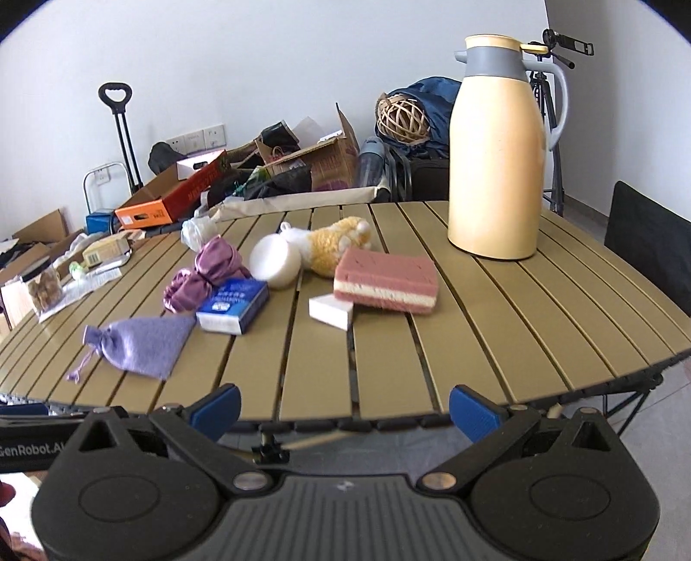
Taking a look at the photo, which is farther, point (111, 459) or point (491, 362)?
point (491, 362)

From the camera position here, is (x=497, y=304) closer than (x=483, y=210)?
Yes

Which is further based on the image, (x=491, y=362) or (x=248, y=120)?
(x=248, y=120)

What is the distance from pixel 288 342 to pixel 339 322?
2.10 inches

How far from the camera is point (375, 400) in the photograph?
0.774ft

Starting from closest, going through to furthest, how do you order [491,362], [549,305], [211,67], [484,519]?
[484,519] → [491,362] → [549,305] → [211,67]

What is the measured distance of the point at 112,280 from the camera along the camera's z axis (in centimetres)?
49.8

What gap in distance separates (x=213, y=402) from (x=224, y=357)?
0.202 m

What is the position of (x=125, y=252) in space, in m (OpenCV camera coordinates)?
(-0.509, -0.136, 0.604)

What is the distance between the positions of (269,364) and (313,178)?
0.649 meters

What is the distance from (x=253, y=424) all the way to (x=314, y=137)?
1.010 m

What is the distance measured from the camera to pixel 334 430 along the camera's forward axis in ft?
0.725

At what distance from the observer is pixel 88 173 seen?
39.95 inches

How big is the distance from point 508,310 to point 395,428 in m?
0.187

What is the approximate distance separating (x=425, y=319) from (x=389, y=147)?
32.09 inches

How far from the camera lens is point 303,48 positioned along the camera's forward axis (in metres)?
0.877

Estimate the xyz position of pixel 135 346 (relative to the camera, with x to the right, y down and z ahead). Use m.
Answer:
(-0.217, 0.036, 0.278)

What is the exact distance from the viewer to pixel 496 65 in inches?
11.07

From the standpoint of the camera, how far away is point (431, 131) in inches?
35.87

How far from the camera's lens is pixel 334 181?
79.4cm

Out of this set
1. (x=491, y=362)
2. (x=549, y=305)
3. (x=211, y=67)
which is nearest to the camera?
(x=491, y=362)

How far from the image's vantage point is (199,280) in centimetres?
34.9

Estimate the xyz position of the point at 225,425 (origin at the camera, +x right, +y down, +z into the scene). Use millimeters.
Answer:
(-46, 43, 110)
